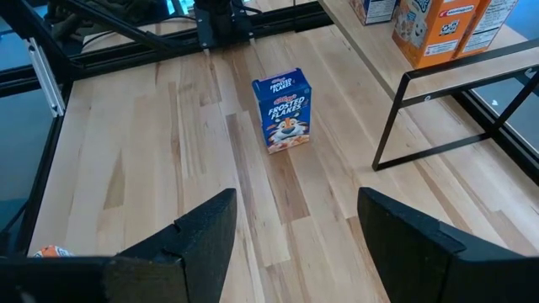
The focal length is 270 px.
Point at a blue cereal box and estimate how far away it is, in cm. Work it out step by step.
Pixel: (283, 89)
Edges: (260, 117), (310, 103)
Apparent size = sqrt((310 - 260)**2 + (117 - 103)**2) = 52 px
Actual size ~ 7.5 cm
Distance from the camera = focal length * actual size / apparent size = 270 * 7.5 / 52 = 38.9 cm
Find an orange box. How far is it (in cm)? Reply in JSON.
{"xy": [433, 20], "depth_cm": 27.5}
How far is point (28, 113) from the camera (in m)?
0.562
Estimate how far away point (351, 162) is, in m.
0.432
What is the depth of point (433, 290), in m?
0.063
